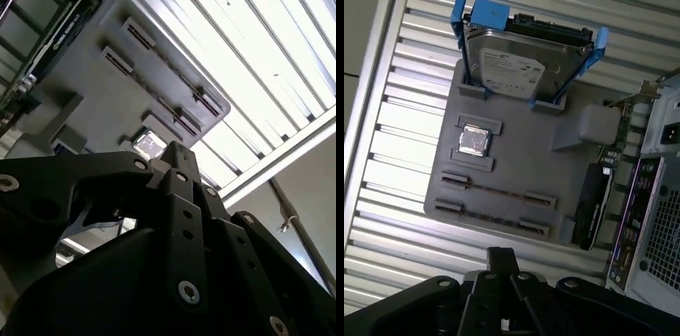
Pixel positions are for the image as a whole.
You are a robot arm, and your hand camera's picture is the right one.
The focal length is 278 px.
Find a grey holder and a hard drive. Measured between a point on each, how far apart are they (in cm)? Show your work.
Grey holder: at (537, 150), depth ≈ 35.3 cm
Hard drive: at (520, 60), depth ≈ 24.1 cm
Difference in the image plane ≈ 8.0 cm
Depth difference = 35.3 − 24.1 = 11.2 cm
Distance = √(difference in the image plane² + depth difference²) = √(8.0² + 11.2²) = 13.8 cm
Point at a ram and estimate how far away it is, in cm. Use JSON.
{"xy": [492, 191], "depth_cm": 35.4}
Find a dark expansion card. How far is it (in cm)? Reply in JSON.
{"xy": [592, 203], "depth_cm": 28.5}
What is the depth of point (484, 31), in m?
0.211
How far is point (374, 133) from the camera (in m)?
0.367
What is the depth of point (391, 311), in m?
0.088
